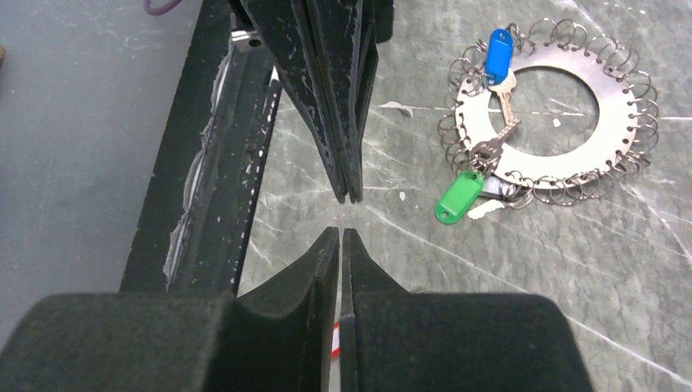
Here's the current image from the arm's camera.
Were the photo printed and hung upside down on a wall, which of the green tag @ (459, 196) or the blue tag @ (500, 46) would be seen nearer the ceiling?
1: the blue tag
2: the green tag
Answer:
2
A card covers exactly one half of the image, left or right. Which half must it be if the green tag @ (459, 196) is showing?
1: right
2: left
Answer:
2
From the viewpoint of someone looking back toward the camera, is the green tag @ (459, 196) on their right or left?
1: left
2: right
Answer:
1
